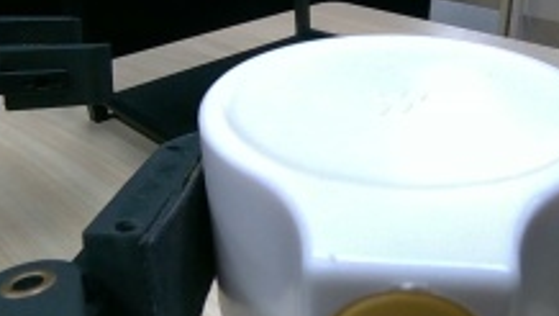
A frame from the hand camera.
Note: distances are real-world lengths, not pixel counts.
Distance from the spot at column 519, row 19 to the spot at column 124, row 147? A rough figure will do.
1495 millimetres

Give an estimate of the distance between the spot at column 16, row 147 and the spot at column 119, row 98. A rough figure will do.
75 millimetres

Between the white-capped plastic jar at pixel column 406, row 209 and the spot at column 444, row 160, what's the distance? A rough figure will do.
11 millimetres

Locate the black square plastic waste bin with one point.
No black square plastic waste bin visible

